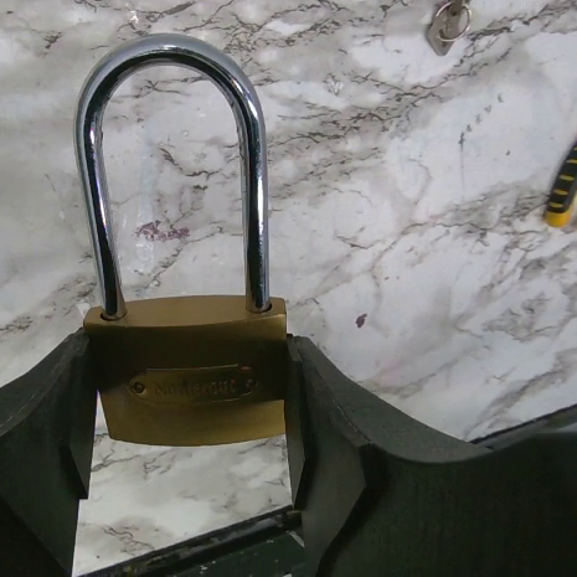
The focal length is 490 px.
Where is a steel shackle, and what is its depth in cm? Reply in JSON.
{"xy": [178, 50], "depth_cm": 10.9}
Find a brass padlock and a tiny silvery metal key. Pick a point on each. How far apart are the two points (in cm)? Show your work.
Brass padlock: pixel (191, 366), depth ≈ 13.8 cm
Tiny silvery metal key: pixel (451, 25), depth ≈ 24.9 cm
Difference in the image plane ≈ 20.3 cm
Depth difference = 24.9 - 13.8 = 11.1 cm
Total distance = √(difference in the image plane² + depth difference²) = √(20.3² + 11.1²) = 23.1 cm
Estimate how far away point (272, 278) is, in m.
0.27
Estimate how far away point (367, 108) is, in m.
0.25
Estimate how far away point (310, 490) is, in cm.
10.2
